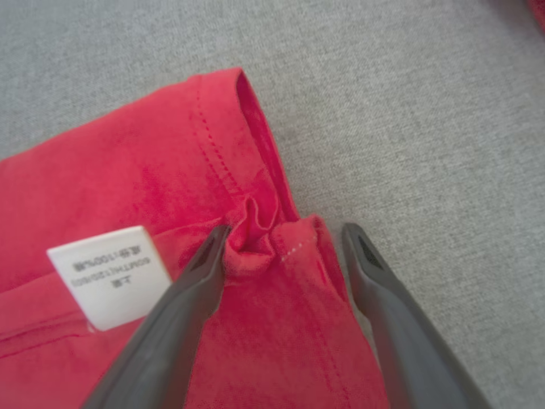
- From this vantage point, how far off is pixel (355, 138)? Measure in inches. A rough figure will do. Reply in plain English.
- From the lens, pixel (355, 138) is about 4 inches away.
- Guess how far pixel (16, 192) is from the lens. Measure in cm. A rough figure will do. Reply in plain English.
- Measured from the camera, pixel (16, 192) is 12 centimeters away.
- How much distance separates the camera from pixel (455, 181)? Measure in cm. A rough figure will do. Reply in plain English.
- The distance from the camera to pixel (455, 181) is 10 centimeters.
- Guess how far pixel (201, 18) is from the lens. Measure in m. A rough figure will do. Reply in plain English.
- Pixel (201, 18) appears at a camera distance of 0.13 meters.
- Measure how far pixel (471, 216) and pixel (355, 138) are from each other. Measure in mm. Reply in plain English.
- distance from pixel (471, 216) to pixel (355, 138) is roughly 51 millimeters
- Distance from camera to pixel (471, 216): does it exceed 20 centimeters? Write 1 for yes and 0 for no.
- 0
